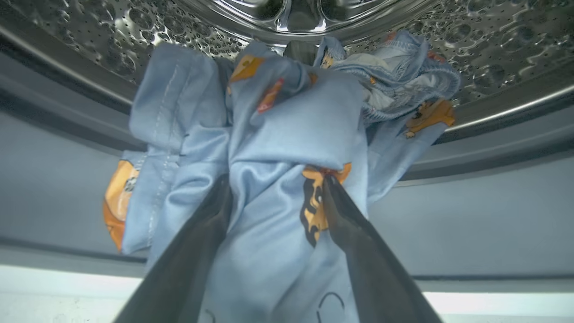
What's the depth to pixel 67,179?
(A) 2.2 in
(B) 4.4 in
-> B
